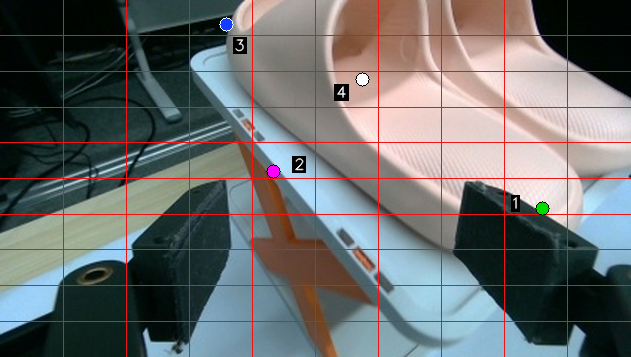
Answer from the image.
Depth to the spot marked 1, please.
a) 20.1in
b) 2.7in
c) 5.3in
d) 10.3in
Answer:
c
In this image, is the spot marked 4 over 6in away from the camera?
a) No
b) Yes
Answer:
b
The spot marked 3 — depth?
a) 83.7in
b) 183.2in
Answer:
a
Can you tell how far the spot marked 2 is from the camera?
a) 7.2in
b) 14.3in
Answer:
a
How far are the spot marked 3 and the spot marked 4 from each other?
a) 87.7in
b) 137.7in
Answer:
a
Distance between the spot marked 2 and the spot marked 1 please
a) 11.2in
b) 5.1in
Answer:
b
